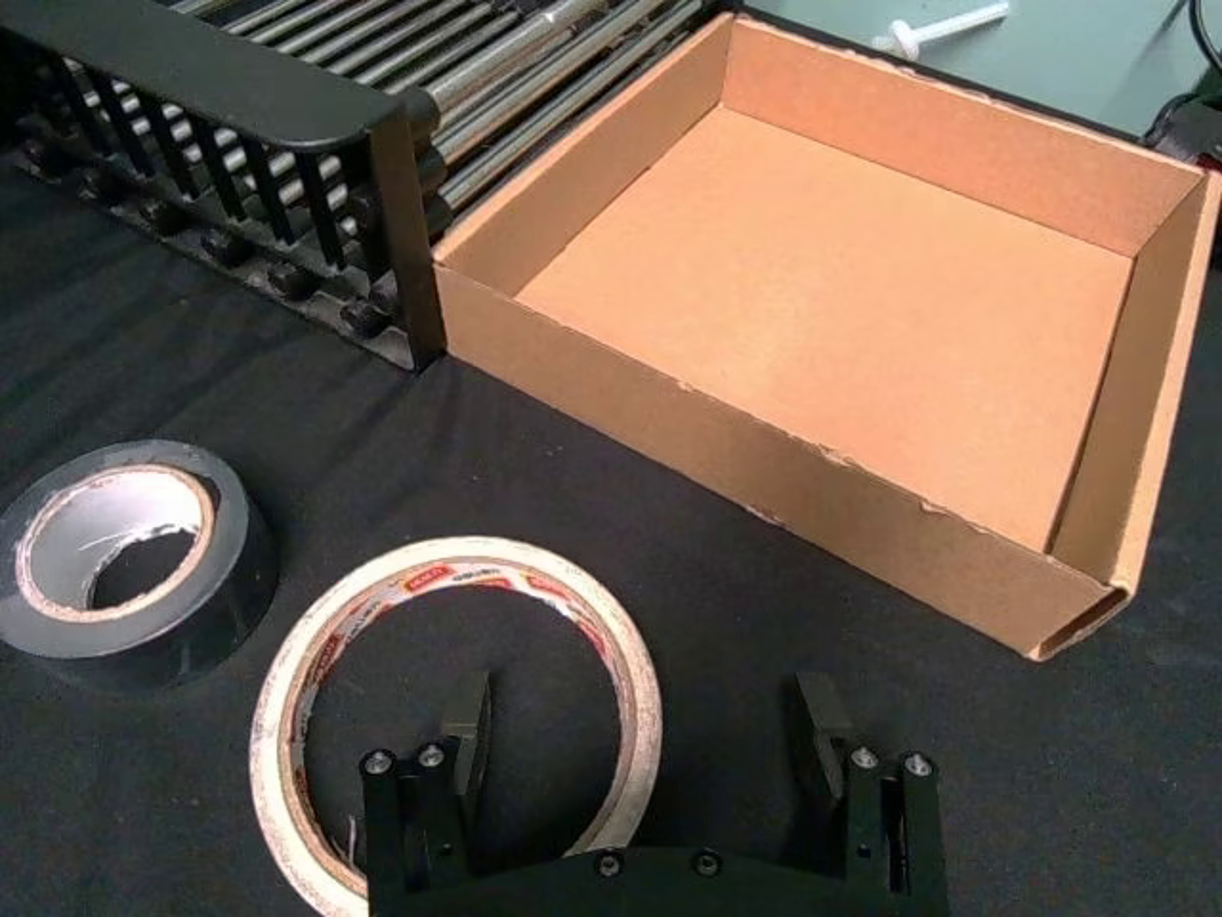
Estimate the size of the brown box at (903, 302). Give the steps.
Actual size ≈ 20.3 cm
Opposite edges: (576, 130), (1167, 441)
Size in the image = √((1167 - 576)² + (441 - 130)²) = 668 px
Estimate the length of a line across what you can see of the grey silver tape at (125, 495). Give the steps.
Actual size ≈ 6.1 cm
Opposite edges: (138, 442), (138, 686)
Size in the image = 686 - 442 = 244 px
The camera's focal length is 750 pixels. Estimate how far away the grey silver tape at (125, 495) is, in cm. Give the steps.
Distance = focal length × actual size / size in the image = 750 × 6.1 / 244 = 18.8 cm
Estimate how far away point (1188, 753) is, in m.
0.183
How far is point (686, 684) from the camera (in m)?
0.188
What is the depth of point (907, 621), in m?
0.201
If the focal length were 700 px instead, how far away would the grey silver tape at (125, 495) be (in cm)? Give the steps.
Distance = focal length × actual size / size in the image = 700 × 6.1 / 244 = 17.5 cm
